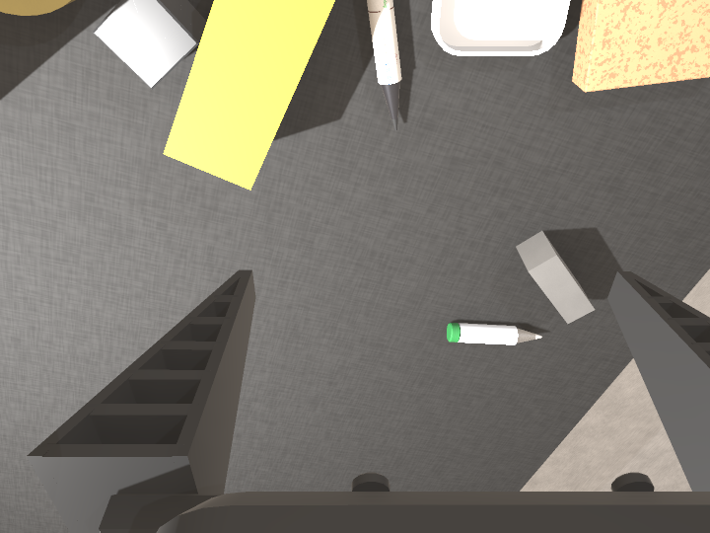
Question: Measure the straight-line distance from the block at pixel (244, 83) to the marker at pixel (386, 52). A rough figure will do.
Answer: Around 10 centimetres.

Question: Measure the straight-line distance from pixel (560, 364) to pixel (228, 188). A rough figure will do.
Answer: Around 36 centimetres.

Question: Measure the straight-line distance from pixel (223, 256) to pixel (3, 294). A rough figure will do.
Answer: Around 19 centimetres.

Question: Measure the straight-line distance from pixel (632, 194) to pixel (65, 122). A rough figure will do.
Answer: Around 42 centimetres.

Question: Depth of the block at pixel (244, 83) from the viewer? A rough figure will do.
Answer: The block at pixel (244, 83) sits about 29 centimetres away.

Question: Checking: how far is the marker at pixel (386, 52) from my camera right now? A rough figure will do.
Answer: The marker at pixel (386, 52) sits about 34 centimetres away.

